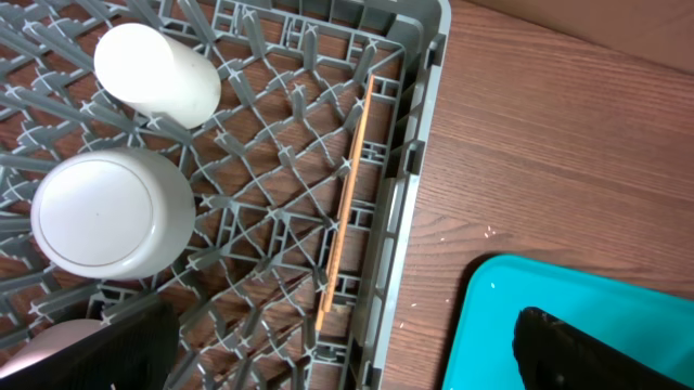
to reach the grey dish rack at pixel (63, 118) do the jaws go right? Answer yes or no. no
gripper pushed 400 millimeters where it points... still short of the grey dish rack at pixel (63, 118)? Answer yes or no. no
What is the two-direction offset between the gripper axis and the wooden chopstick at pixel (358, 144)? It's 0.4 inches right and 1.2 inches down in the gripper's frame.
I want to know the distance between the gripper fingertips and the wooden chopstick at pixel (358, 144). It's 9.9 inches.
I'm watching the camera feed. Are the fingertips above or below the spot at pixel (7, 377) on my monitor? In the frame, the fingertips are above the spot at pixel (7, 377).
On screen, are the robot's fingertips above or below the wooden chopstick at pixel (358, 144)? The robot's fingertips appear below the wooden chopstick at pixel (358, 144) in the image.
